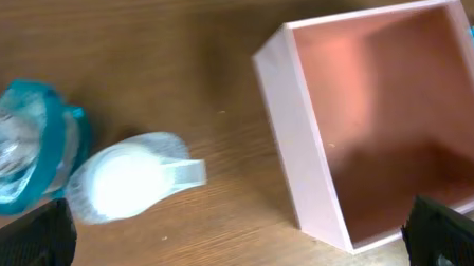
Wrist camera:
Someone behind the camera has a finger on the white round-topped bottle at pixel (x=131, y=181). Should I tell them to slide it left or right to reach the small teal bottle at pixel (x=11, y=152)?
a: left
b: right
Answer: a
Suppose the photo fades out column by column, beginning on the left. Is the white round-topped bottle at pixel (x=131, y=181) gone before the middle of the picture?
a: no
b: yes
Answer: b
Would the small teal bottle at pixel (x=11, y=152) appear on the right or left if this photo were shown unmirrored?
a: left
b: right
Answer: a
